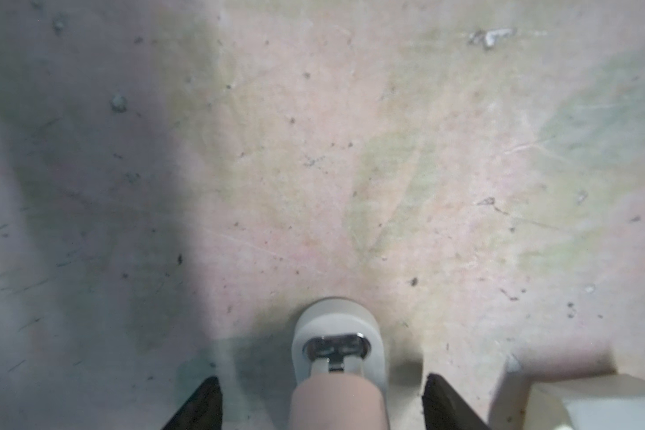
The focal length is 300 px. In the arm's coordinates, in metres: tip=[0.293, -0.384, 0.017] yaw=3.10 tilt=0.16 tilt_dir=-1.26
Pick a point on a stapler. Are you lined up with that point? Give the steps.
Stapler: at (339, 414)
Where the gripper would land: (319, 371)
Error right in the image ~ 0.006 m
Error up in the image ~ 0.015 m (as if seen from straight overhead; perspective puts the point's pixel below the landing spot)
Image right, in the arm's axes = (cos(yaw), sin(yaw)) = (cos(3.10), sin(3.10)) = (-0.999, 0.042)
Image up, in the arm's axes = (-sin(yaw), cos(yaw)) = (-0.042, -0.999)
Move = error right * image right + error up * image up = 0.006 * (-0.999, 0.042) + 0.015 * (-0.042, -0.999) = (-0.007, -0.015) m
Target = tip + move = (0.293, -0.384) + (-0.007, -0.015) = (0.286, -0.399) m
Length of the move = sqrt((-0.007)**2 + (-0.015)**2) = 0.017 m
Lined up (within 0.02 m)? 0.017 < 0.02, so yes
